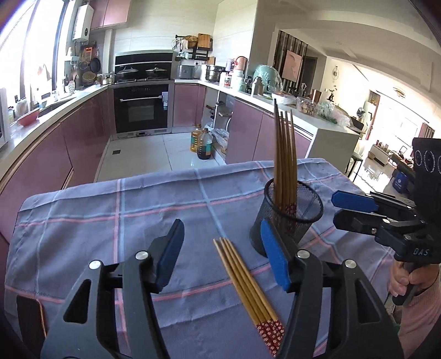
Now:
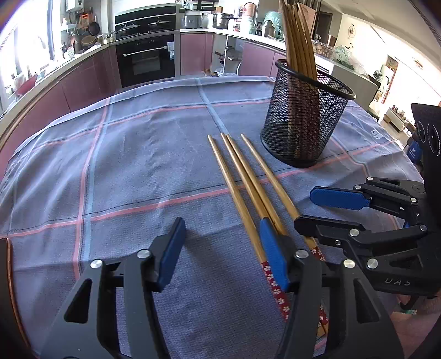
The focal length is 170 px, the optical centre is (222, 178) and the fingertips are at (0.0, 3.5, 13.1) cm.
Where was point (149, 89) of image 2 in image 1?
[156, 179]
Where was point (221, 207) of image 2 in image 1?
[223, 294]
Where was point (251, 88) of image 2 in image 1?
[242, 180]
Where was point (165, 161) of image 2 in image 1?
[181, 262]
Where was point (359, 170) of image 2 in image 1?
[327, 252]
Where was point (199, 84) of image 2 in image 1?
[199, 177]
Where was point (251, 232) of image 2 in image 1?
[247, 305]
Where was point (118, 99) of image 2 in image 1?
[129, 185]
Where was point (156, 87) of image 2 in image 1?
[161, 179]
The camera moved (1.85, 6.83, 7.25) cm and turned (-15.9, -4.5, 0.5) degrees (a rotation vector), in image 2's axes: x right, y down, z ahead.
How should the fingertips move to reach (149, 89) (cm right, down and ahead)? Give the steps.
Match in image 1: (156, 179)
Lens distortion: too large to triangulate
Depth ≈ 24.2 cm
Right of the camera ≈ -12.5 cm
Down from the camera ≈ -15.2 cm
Offset = (right, down, depth) - fingertips = (-12.5, -15.2, 24.2) - (0.0, 3.5, 13.1) = (-12.5, -18.7, 11.1) cm
Would the fingertips close on that exact spot? no
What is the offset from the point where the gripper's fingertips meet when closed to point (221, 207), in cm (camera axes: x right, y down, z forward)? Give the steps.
Match in image 1: (223, 294)
Lens distortion: too large to triangulate
Depth ≈ 13.5 cm
Right of the camera = (x - centre x) * depth / focal length = (221 - 222) * 13.5 / 170 = -0.1 cm
Down from the camera = (y - centre y) * depth / focal length = (207 - 178) * 13.5 / 170 = 2.3 cm
Offset = (right, down, depth) - fingertips = (-0.1, 2.3, 13.5) - (0.0, 3.5, 13.1) = (-0.1, -1.2, 0.4) cm
Would the fingertips close on that exact spot? maybe
